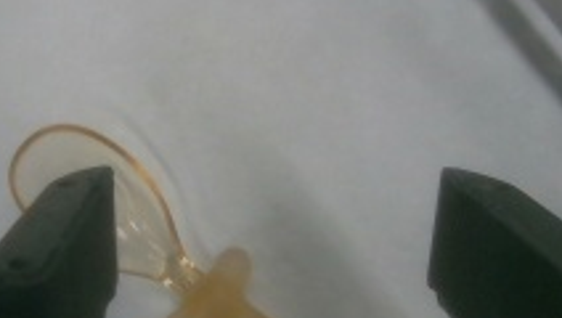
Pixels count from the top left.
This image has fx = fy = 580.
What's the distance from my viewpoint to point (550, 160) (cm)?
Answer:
15.5 centimetres.
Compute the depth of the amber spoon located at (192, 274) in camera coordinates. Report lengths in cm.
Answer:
Estimated at 14.1 centimetres.
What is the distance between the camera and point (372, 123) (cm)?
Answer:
Looks like 15.2 centimetres.
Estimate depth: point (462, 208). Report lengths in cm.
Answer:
Roughly 9.3 centimetres.
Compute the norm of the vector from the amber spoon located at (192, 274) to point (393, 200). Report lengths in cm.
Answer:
They're about 5.4 centimetres apart.
